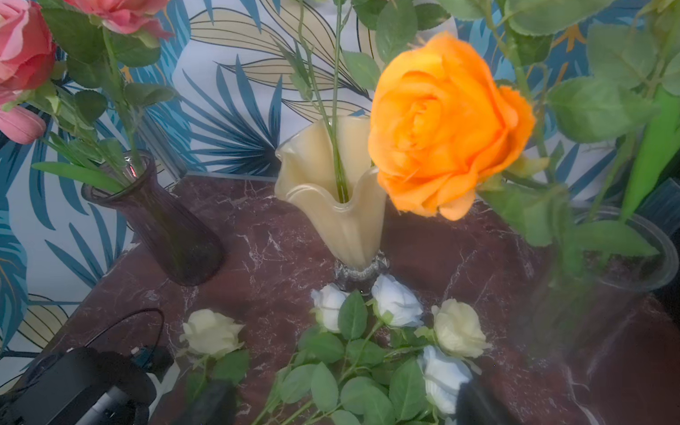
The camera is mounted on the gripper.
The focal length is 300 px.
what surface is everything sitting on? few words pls dark reddish-brown marble-look tabletop
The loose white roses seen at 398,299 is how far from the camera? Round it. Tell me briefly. Approximately 15in.
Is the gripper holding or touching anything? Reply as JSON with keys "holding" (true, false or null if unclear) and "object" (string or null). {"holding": null, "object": null}
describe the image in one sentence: Three vases holding flowers, including pink ones and a large orange rose, stand on a table with pale roses lying in front of them and a leaf-patterned backdrop behind.
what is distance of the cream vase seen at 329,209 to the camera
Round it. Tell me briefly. 12in or so.
